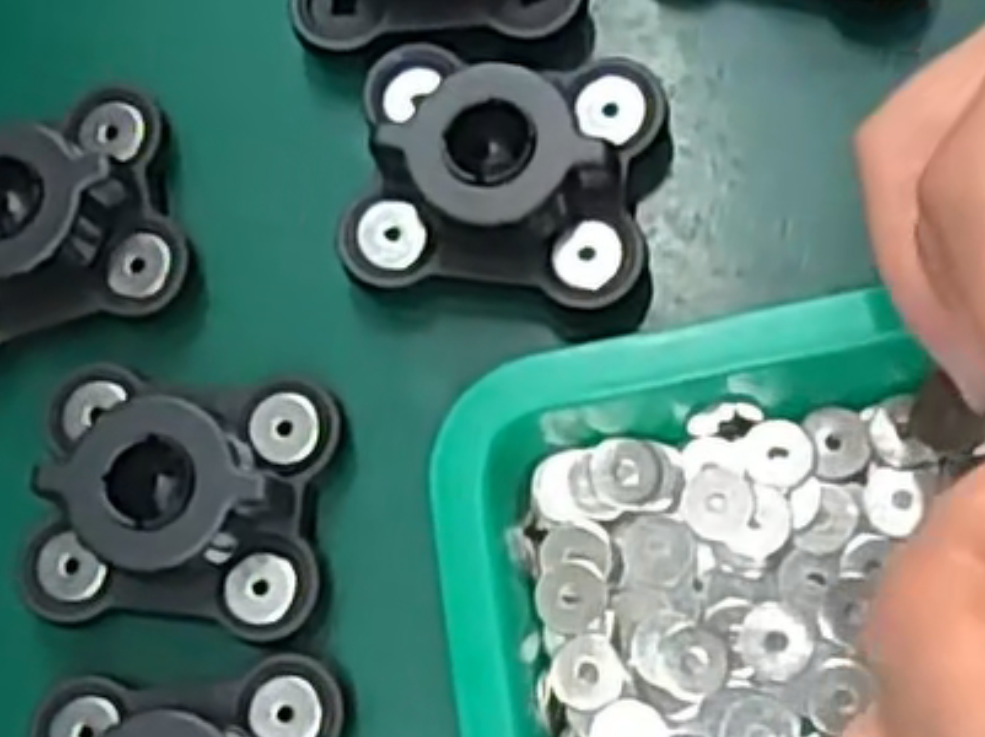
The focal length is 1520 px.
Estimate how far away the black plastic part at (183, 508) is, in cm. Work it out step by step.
Endpoints: (31, 484), (321, 484)
Real size ≈ 5.5 cm
Apparent size = 321 − 31 = 290 px
Depth = focal length × real size / apparent size = 1520 × 5.5 / 290 = 28.8 cm
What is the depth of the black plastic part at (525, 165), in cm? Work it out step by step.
Endpoints: (371, 152), (669, 152)
Real size ≈ 5.7 cm
Apparent size = 669 − 371 = 298 px
Depth = focal length × real size / apparent size = 1520 × 5.7 / 298 = 29.1 cm
